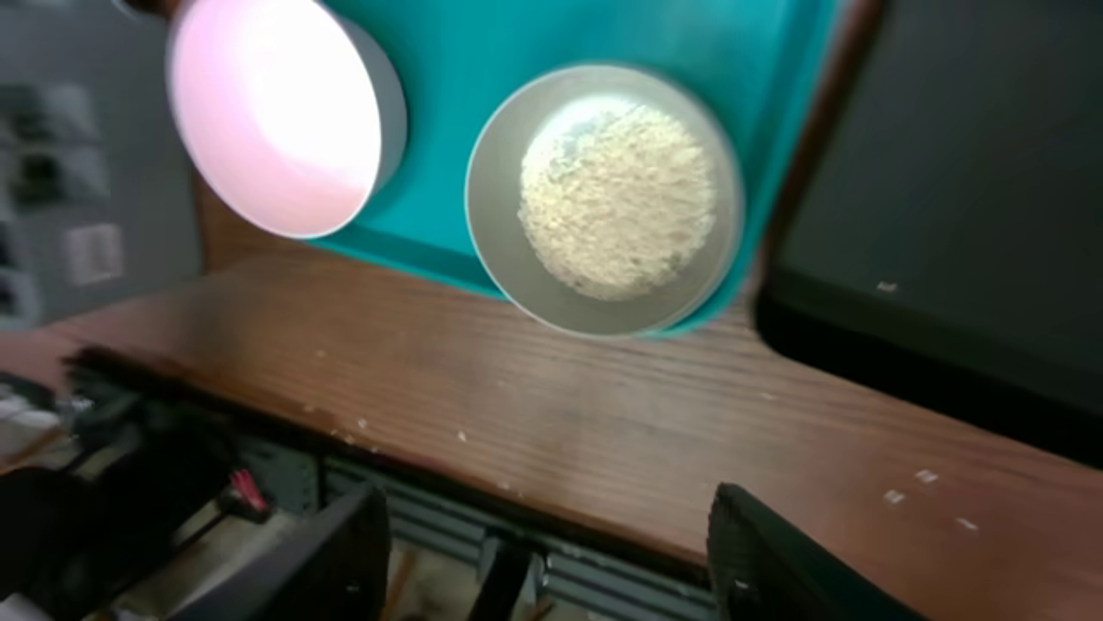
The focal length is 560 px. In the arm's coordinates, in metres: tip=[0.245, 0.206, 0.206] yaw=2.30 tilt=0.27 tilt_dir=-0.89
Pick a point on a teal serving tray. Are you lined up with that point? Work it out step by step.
Teal serving tray: pixel (741, 49)
Spot straight below the gripper: (659, 223)
Gap right in the image: about 0.028 m
Gap up in the image: about 0.076 m
Image right, in the arm's axes = (cos(yaw), sin(yaw)) = (cos(2.30), sin(2.30)) = (-0.666, 0.746)
Image up, in the arm's axes = (-sin(yaw), cos(yaw)) = (-0.746, -0.666)
Move = gap right * image right + gap up * image up = 0.028 * (-0.666, 0.746) + 0.076 * (-0.746, -0.666) = (-0.075, -0.030) m
Target = tip + move = (0.245, 0.206) + (-0.075, -0.030) = (0.170, 0.176) m
Distance to move = sqrt((-0.075)^2 + (-0.030)^2) = 0.081 m
Lined up (within 0.02 m)? 0.081 >= 0.02, so no
